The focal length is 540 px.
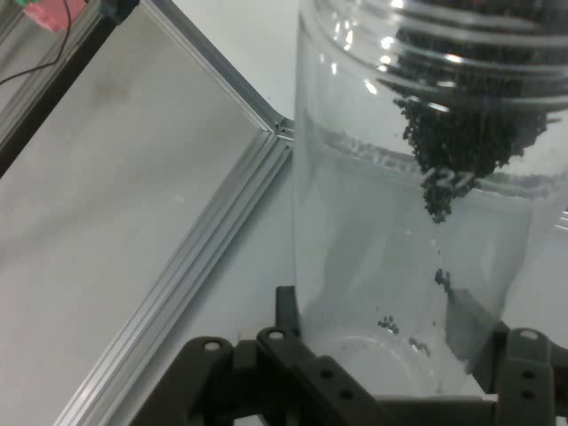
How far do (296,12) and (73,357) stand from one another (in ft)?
3.086

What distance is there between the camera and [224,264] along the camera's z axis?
3.366 ft

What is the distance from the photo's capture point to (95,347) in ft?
3.741

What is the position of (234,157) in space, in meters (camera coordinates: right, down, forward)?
(-0.113, -0.128, 1.228)

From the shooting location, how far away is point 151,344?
0.969 meters

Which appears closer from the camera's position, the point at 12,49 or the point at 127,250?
the point at 127,250

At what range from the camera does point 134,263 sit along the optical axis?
4.012 feet

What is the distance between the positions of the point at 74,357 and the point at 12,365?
0.689 ft

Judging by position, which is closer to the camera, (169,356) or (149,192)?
(169,356)

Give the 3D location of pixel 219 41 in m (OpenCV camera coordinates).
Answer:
(-0.083, -0.221, 0.693)

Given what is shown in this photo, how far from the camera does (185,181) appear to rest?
1.284 meters

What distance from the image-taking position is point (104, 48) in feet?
6.621

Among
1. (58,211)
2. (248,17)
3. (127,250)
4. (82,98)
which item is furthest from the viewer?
(82,98)

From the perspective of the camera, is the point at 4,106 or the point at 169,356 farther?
the point at 4,106

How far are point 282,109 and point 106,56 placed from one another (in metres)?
1.407

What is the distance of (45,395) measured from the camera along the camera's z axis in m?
1.139

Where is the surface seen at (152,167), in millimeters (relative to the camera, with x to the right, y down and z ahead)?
(-344, -120, 1401)

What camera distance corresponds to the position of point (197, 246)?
3.353 feet

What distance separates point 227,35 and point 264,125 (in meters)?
0.405

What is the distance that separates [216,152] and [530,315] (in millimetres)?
774

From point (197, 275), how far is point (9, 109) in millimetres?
1406

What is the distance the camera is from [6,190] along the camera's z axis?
71.15 inches

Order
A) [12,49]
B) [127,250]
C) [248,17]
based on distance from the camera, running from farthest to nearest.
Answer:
[12,49]
[127,250]
[248,17]
